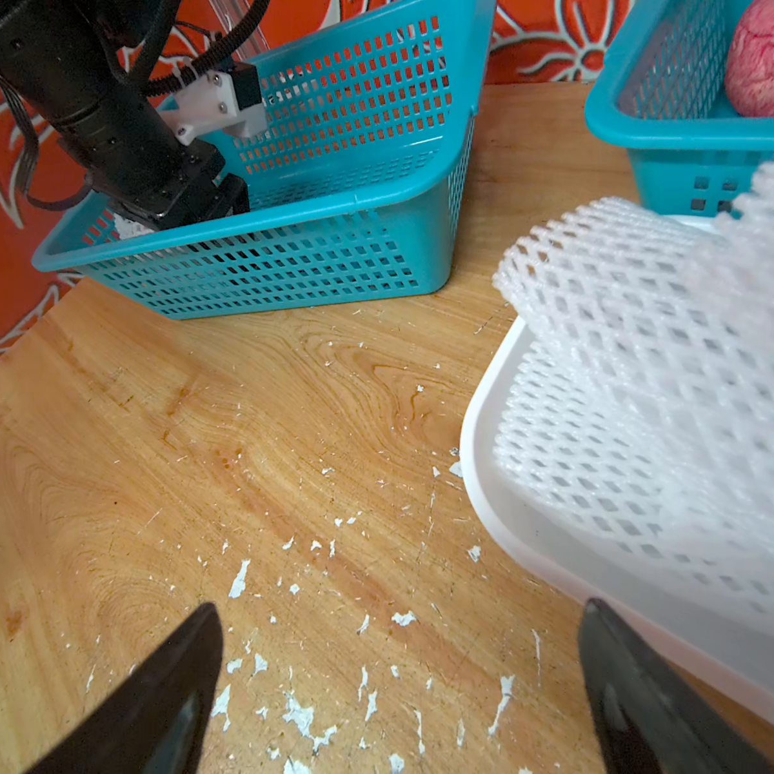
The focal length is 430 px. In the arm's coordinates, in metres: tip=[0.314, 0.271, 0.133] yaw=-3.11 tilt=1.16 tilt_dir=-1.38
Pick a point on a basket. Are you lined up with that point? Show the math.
Basket: pixel (353, 170)
Spot straight below the gripper: (495, 684)
Offset right in the picture ≈ -0.098 m
Offset up in the picture ≈ 0.427 m
Picture right, in the arm's axes = (cos(yaw), sin(yaw)) = (cos(-3.11), sin(-3.11)) = (-1.000, -0.032)
Picture up, in the arm's axes = (-sin(yaw), cos(yaw)) = (0.032, -1.000)
Move = offset right * picture right + offset up * picture up = -0.098 * (-1.000, -0.032) + 0.427 * (0.032, -1.000) = (0.112, -0.424) m
Target = tip + move = (0.314, 0.271) + (0.112, -0.424) = (0.426, -0.153) m
Distance to move = sqrt(0.112^2 + (-0.424)^2) = 0.439 m
Lined up (within 0.02 m)? 0.439 >= 0.02, so no
